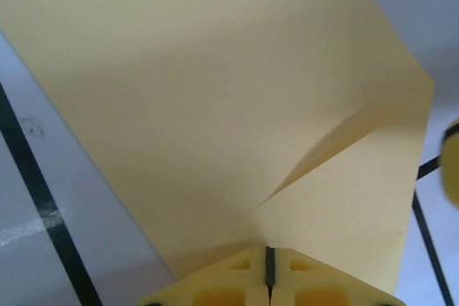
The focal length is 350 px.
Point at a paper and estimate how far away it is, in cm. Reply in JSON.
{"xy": [215, 61], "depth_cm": 9.7}
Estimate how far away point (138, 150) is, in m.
0.088
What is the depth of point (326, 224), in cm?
10.7
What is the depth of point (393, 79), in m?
0.119
